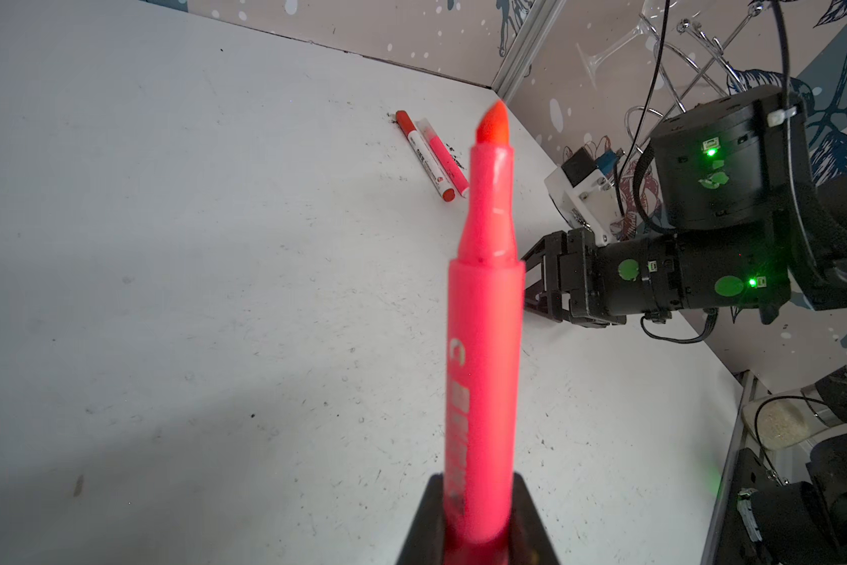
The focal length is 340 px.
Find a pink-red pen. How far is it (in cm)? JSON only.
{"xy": [487, 271], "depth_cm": 5.8}
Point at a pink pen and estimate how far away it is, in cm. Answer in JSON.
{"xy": [437, 145], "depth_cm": 45.4}
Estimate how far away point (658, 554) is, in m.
0.285
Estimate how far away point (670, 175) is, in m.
0.212
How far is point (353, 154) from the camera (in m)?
0.374
